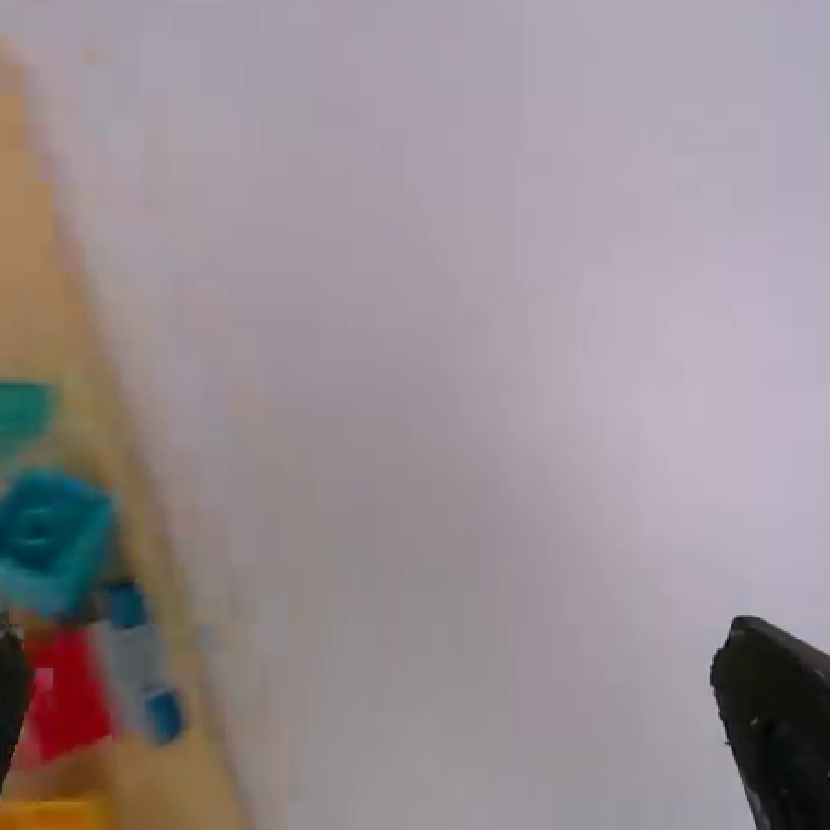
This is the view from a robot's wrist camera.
end effector to the teal block located at (39, 541) axial: 98 millimeters
the teal block located at (39, 541) offset from gripper (L/R): left 95 millimeters
